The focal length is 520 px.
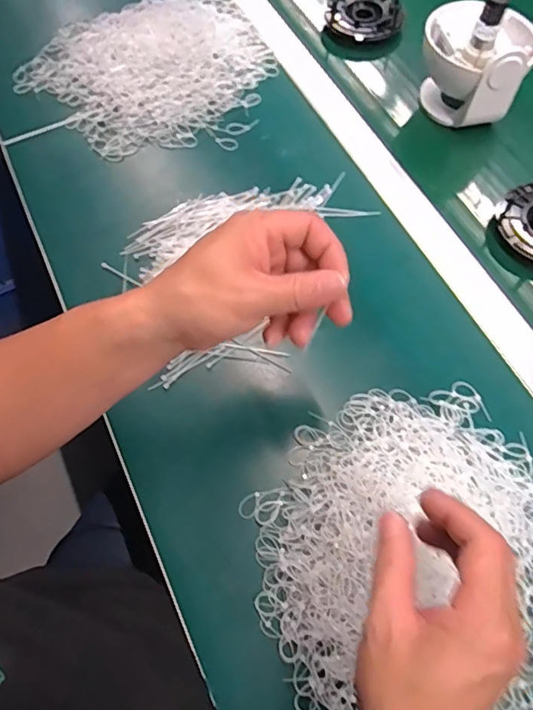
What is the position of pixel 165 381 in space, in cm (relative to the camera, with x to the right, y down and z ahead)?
(-9.1, 2.5, 46.5)

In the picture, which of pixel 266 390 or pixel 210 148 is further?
pixel 210 148

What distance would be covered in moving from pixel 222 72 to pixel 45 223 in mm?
280

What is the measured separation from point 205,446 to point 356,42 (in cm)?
54.1

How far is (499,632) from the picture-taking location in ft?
0.783

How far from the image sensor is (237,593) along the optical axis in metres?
0.398

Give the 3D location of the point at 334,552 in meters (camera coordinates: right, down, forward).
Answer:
(0.050, 0.147, 0.381)

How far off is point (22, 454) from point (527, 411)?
0.408 metres

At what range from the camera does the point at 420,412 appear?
1.428 feet

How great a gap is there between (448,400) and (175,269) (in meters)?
0.266

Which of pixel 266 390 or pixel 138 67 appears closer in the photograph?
pixel 266 390

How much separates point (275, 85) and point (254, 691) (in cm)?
62.4

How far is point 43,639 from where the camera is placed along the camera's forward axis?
0.865 feet

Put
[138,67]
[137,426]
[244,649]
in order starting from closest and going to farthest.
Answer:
1. [244,649]
2. [137,426]
3. [138,67]

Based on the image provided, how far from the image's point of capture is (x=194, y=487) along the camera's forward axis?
0.439 metres

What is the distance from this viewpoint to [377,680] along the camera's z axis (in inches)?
9.74

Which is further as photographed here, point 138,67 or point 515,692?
point 138,67

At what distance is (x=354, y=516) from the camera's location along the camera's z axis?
388mm

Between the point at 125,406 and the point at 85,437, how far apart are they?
78.4cm

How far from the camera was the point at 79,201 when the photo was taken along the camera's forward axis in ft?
1.831

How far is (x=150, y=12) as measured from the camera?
0.672 metres

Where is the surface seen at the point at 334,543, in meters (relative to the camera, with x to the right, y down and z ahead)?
(0.051, 0.141, 0.384)

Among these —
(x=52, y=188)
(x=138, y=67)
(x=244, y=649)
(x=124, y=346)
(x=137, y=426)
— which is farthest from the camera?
(x=138, y=67)
